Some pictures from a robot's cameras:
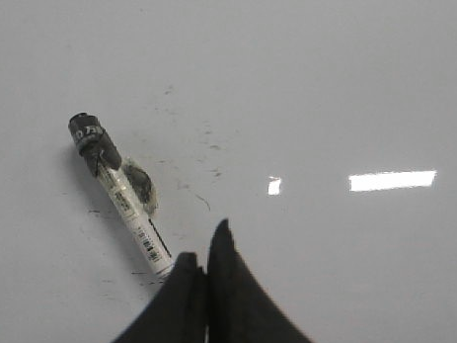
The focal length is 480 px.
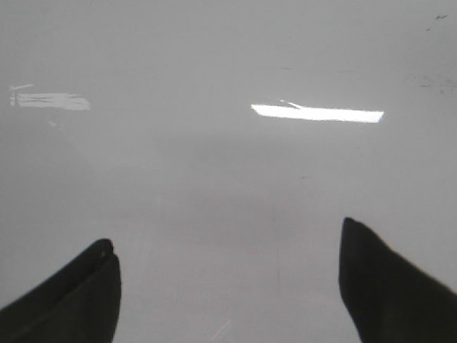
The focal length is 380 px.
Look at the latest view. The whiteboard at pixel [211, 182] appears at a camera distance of 36.2 cm.
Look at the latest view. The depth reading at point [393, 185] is 33.9 cm.
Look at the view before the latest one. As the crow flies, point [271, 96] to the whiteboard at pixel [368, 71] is 6.8 cm.
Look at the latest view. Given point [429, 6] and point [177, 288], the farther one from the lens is point [177, 288].
